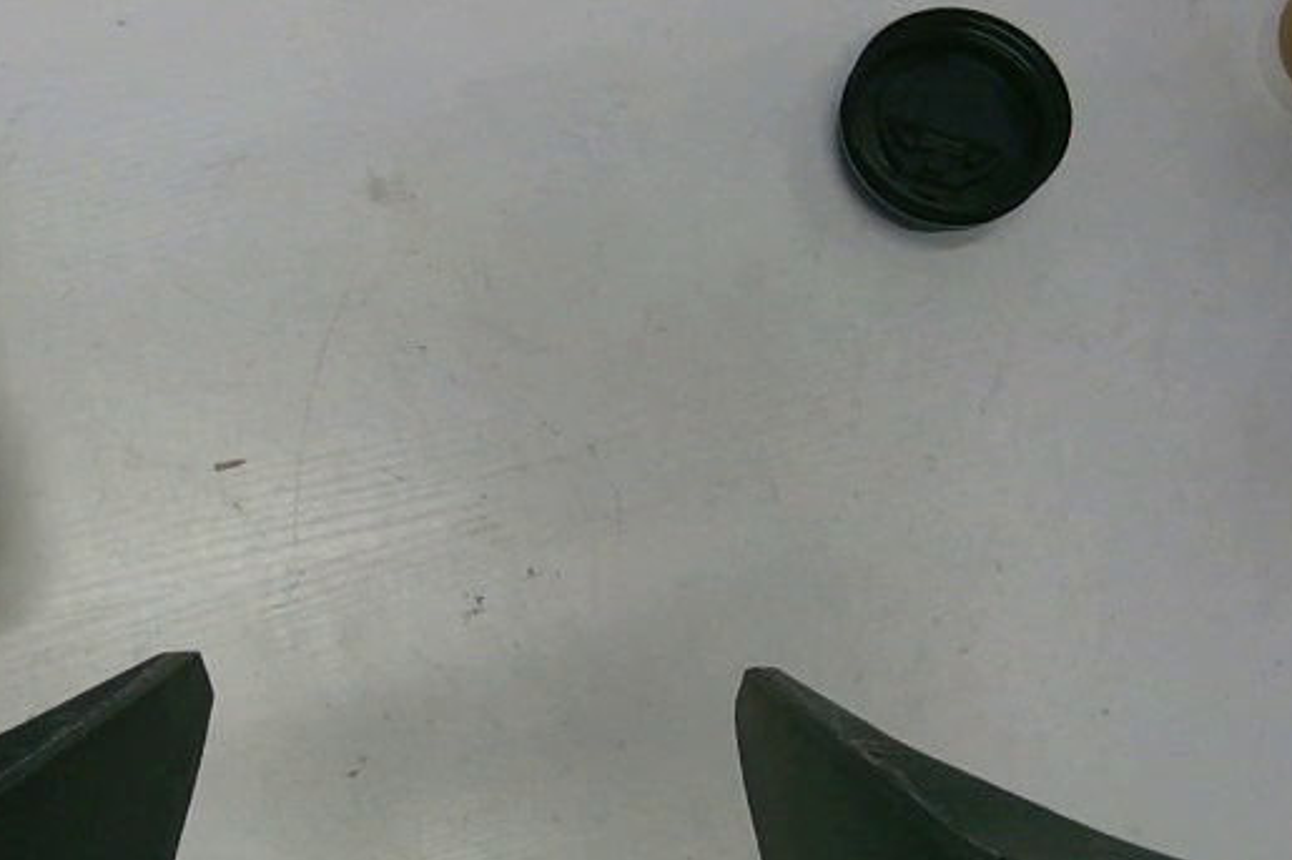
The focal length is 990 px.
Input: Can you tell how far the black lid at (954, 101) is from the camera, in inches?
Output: 16 inches
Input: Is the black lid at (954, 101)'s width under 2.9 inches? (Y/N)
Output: N
